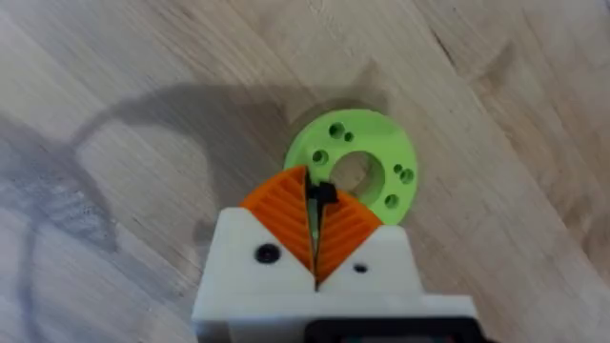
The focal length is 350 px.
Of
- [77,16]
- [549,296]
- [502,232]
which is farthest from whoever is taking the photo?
[549,296]

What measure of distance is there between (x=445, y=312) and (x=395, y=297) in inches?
0.62

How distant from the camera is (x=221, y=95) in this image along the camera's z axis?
20.7cm

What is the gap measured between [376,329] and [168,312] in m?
0.17

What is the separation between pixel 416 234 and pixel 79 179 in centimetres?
22.1

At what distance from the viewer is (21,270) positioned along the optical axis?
0.20 meters

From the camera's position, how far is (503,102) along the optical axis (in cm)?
25.8

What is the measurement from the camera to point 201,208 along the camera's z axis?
21.4cm

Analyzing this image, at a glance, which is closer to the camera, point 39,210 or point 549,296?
point 39,210

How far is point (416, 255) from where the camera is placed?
260 mm

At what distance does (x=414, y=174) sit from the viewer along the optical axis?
229mm

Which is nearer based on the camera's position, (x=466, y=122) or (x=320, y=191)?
(x=320, y=191)

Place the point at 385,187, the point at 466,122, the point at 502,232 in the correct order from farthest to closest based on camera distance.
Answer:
1. the point at 502,232
2. the point at 466,122
3. the point at 385,187

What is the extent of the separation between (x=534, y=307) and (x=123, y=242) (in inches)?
12.90

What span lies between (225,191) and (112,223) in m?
0.07

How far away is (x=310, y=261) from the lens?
13.9 centimetres

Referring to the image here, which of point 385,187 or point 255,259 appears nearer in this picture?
point 255,259

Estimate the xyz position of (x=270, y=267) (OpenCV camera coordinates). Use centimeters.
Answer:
(-1.5, 3.8, 13.0)

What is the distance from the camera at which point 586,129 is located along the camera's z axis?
28.3 centimetres

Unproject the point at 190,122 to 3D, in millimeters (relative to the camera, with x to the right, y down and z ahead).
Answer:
(-70, -26, 205)

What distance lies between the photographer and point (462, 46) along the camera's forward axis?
0.24m

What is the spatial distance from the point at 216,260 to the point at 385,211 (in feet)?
0.42

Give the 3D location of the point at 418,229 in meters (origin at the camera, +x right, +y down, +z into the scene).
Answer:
(0.081, 0.046, 0.257)
